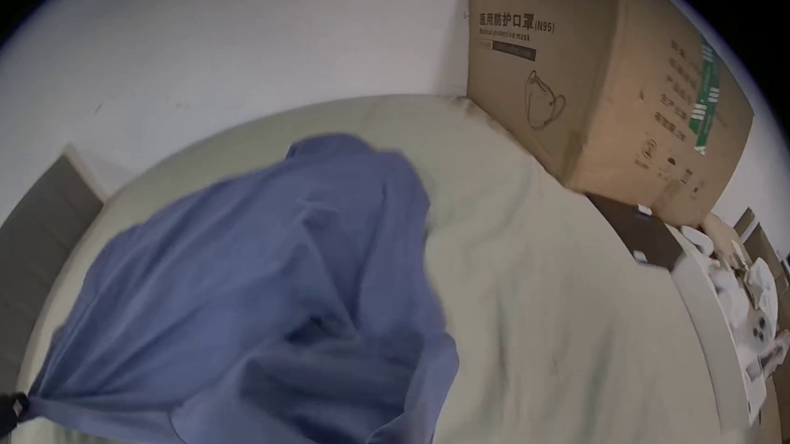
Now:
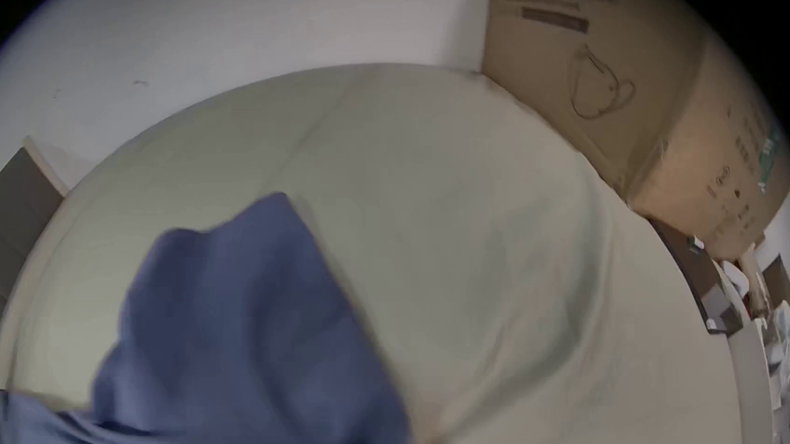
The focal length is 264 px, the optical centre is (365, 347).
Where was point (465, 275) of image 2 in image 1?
[432, 220]
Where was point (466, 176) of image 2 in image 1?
[437, 176]
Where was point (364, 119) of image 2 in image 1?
[376, 144]
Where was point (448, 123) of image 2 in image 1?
[430, 144]
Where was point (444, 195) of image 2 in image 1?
[423, 186]
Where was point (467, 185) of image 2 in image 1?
[437, 181]
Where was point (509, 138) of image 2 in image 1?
[472, 149]
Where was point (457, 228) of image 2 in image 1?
[429, 201]
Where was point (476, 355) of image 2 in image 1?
[437, 249]
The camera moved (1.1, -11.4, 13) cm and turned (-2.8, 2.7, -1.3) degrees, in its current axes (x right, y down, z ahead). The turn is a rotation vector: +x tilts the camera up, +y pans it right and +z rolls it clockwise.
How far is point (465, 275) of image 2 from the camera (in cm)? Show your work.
Match in image 1: (432, 220)
Lens distortion: too large to triangulate
Depth by eye ≈ 13.5 cm
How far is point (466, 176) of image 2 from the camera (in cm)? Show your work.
Match in image 1: (437, 176)
Lens distortion: too large to triangulate
Depth by eye ≈ 17.0 cm
